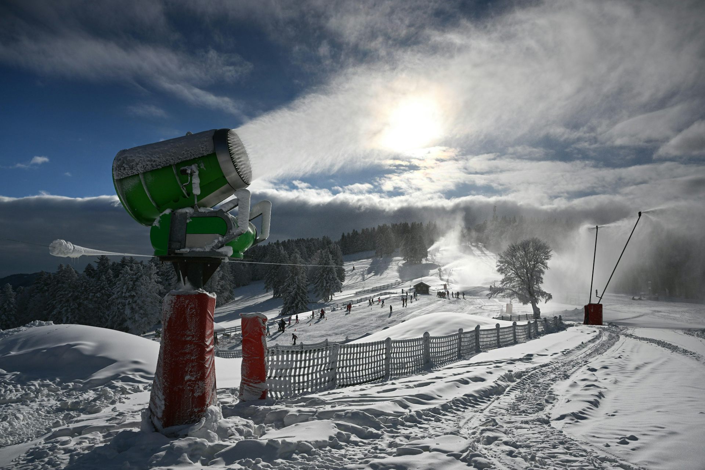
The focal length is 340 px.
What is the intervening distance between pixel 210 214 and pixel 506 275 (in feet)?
139

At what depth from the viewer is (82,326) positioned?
8.56 metres

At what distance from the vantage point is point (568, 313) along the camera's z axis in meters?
47.7

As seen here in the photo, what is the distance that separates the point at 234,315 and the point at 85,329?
51.2m

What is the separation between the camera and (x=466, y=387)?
6.93 m

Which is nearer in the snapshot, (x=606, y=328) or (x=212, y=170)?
(x=212, y=170)

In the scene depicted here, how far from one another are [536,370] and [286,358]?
688 centimetres

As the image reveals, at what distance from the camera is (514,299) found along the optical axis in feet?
171

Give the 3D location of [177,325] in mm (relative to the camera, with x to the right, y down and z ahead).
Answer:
(-2120, 1099, 4137)

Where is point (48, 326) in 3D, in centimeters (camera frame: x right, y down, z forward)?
(-783, 237, 882)

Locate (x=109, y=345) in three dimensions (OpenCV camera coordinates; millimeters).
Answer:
(-5363, 2433, 7543)

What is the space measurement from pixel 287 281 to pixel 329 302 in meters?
9.50

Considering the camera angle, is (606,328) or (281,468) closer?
(281,468)

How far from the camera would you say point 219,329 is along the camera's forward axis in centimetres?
3744

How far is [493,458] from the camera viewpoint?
378cm

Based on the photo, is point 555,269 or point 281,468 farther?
point 555,269

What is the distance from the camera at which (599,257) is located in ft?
241

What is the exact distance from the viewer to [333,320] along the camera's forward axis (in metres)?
38.5

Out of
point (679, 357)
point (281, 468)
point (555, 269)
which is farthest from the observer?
point (555, 269)

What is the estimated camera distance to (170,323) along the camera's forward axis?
4.14m

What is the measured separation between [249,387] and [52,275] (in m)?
57.8

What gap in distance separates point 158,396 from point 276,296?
61941 mm

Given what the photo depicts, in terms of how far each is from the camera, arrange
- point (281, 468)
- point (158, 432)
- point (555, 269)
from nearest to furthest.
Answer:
point (281, 468)
point (158, 432)
point (555, 269)
